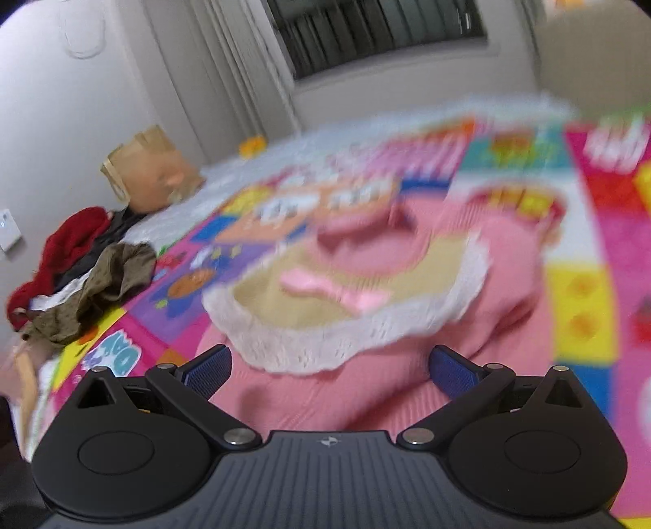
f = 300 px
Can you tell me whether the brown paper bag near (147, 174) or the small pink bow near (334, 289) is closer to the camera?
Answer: the small pink bow
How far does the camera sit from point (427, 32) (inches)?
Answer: around 55.8 in
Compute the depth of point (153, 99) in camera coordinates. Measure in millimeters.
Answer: around 1410 mm
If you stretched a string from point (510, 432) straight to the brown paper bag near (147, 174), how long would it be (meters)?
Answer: around 1.177 m
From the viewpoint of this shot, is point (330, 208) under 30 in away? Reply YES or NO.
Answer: YES
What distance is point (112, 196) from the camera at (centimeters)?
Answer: around 126.5 cm
